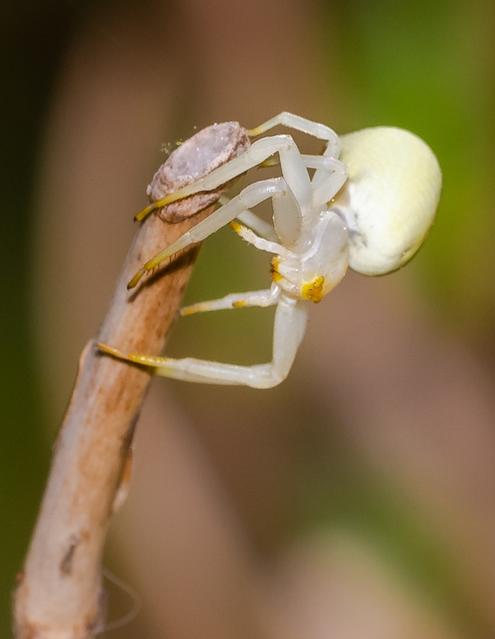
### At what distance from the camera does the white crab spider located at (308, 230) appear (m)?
about 0.030 m

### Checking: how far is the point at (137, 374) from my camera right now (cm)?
about 2.7 cm

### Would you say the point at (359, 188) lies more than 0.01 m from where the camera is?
yep

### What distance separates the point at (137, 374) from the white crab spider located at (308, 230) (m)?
about 0.008 m

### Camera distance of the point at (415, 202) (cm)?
about 2.9 cm

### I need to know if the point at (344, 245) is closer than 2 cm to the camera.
nope

